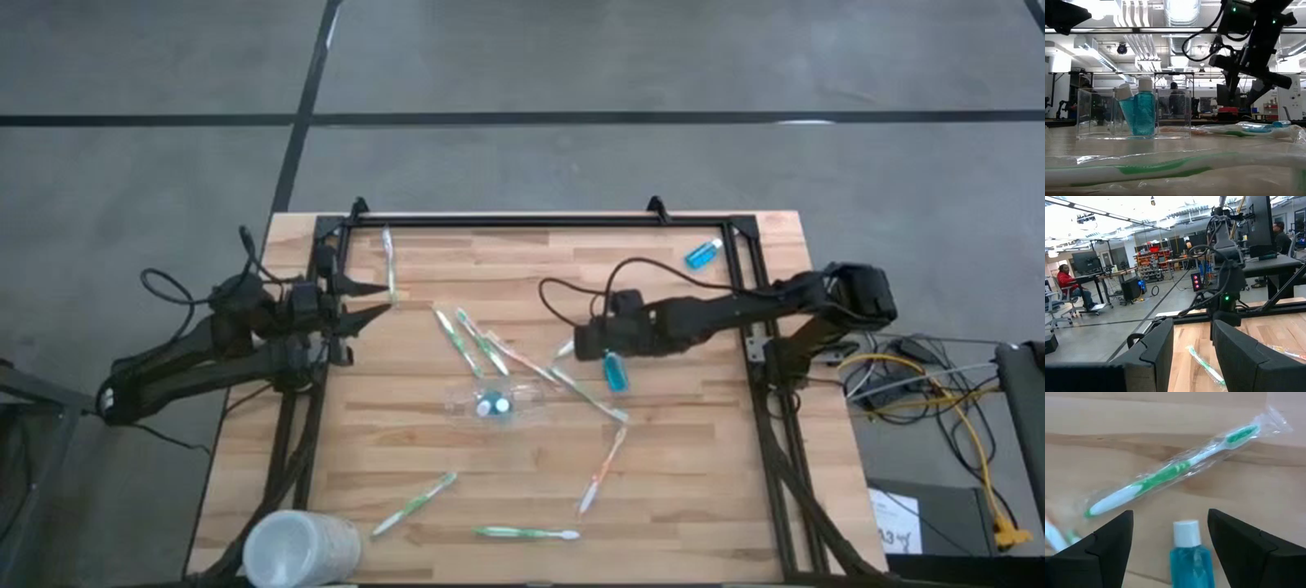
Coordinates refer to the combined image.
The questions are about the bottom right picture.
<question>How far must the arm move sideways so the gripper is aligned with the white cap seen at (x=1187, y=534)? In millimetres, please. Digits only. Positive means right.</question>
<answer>15</answer>
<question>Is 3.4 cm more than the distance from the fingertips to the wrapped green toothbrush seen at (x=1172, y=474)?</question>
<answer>Nope.</answer>
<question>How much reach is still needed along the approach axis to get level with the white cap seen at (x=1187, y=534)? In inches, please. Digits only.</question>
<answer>1.3</answer>
